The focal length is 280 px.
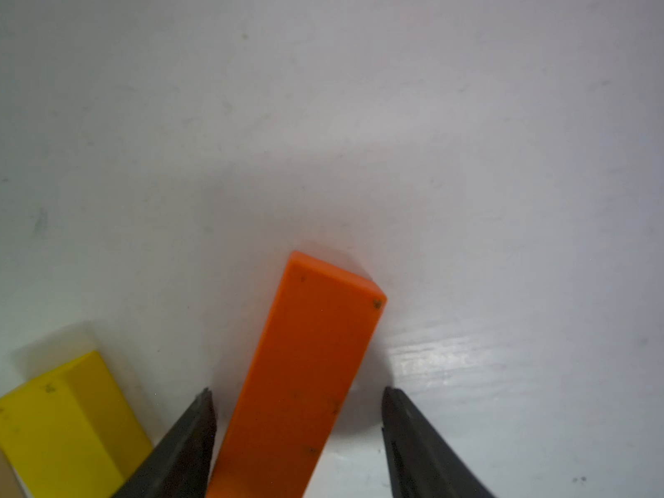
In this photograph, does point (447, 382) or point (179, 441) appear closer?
point (179, 441)

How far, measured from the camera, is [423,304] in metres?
0.09

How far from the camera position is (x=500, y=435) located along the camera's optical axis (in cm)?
10.0

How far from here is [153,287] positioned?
83 mm

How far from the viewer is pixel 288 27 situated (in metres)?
0.07

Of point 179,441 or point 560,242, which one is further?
point 560,242

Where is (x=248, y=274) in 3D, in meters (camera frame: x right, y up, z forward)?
(-0.026, -0.007, 0.085)

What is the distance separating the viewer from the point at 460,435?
100 millimetres

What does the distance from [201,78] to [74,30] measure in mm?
37

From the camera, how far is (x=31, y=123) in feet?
0.24

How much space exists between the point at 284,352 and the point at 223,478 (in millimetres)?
41

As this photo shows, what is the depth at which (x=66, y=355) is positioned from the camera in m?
0.09

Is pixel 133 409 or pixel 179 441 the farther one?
pixel 133 409

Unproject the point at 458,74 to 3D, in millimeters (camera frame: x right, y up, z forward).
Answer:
(34, 45, 79)

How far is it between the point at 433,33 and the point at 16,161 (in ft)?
0.41

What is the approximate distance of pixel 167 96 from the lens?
7.4 centimetres

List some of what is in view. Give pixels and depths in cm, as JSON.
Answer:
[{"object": "yellow block", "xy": [69, 426], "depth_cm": 7.5}, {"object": "long orange block", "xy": [314, 366], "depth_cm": 7.3}]

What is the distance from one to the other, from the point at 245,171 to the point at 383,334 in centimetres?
6.4
